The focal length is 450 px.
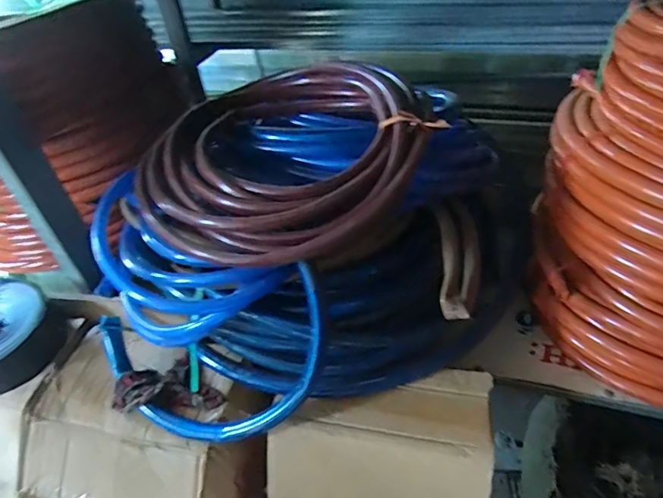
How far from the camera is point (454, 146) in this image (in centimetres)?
85.5

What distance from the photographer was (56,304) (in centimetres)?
96.1

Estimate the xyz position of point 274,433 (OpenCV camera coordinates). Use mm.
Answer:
(-97, 314, 758)

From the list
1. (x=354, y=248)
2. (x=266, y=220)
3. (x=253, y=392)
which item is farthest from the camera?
(x=253, y=392)

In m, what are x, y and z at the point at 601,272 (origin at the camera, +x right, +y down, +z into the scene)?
(0.514, 0.044, 0.846)

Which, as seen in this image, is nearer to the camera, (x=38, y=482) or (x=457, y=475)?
(x=457, y=475)

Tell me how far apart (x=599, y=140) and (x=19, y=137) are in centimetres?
110.3

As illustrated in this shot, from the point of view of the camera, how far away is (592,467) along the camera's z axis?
39.83 inches

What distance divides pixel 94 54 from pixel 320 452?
88.1cm

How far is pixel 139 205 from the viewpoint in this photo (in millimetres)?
804

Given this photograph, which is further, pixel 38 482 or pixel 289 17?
pixel 289 17

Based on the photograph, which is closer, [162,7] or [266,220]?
[266,220]

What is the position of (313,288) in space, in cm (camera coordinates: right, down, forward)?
(-2.7, 6.0, 68.2)

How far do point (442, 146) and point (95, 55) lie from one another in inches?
28.28

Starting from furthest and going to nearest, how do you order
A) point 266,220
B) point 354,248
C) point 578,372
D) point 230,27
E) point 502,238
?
point 230,27, point 502,238, point 578,372, point 354,248, point 266,220

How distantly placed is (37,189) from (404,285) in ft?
2.758

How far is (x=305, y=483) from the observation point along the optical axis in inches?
30.83

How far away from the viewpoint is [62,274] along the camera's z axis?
1.100m

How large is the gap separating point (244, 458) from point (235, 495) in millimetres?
71

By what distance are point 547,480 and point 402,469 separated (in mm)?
465

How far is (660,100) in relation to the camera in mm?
714

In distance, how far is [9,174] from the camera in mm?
947

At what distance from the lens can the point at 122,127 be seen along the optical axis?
1007mm
